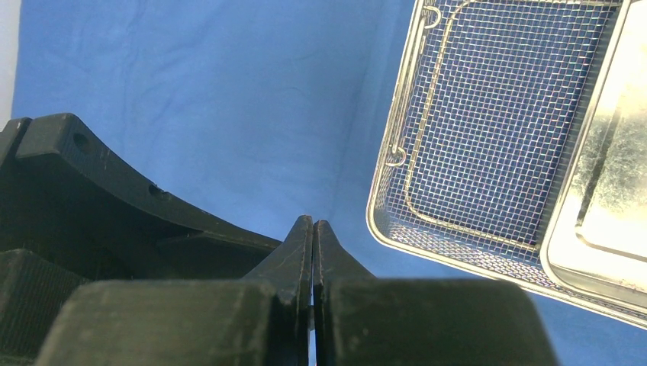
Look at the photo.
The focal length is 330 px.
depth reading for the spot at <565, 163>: 10 in
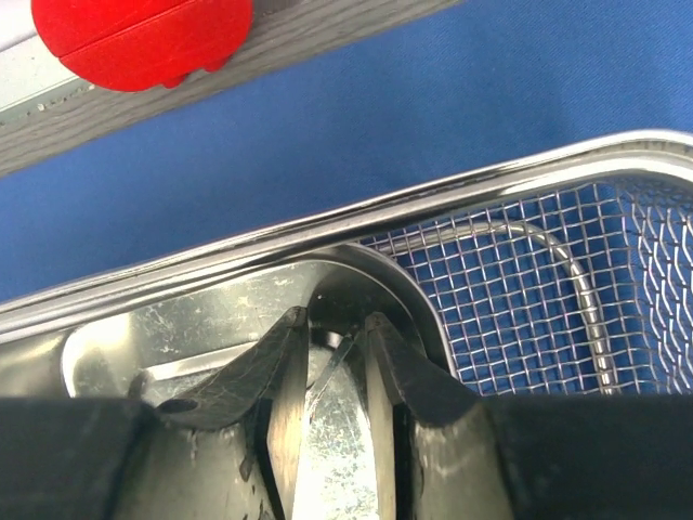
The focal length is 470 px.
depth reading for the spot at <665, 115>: 5 in
